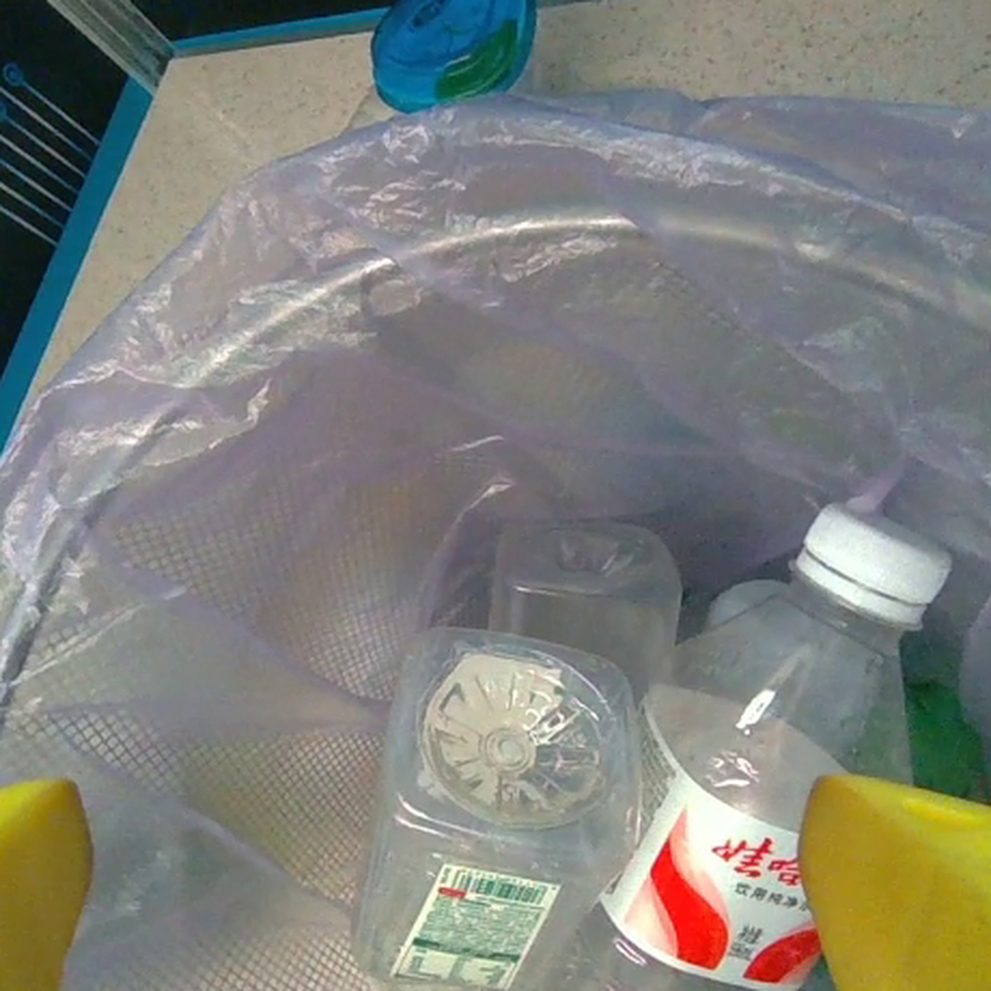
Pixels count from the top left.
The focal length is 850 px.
<question>Gust hitting the white-capped bottle seen at 772,813 on its centre-facing side: would it move left or right in the photo?</question>
<answer>right</answer>
<question>Which way should a virtual pan shift the view, left or right, so that the white-capped bottle seen at 772,813 drifts toward the centre?</question>
<answer>right</answer>
